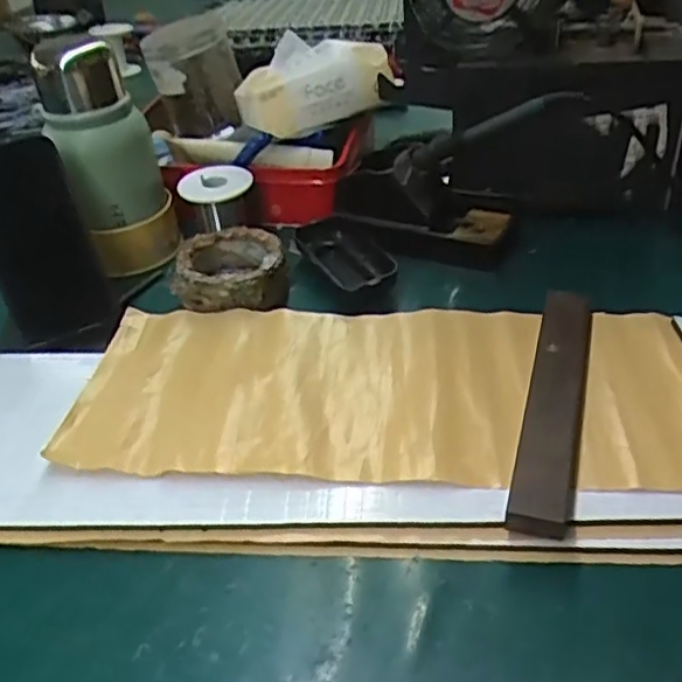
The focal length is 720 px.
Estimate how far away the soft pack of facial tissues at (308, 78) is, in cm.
68.0
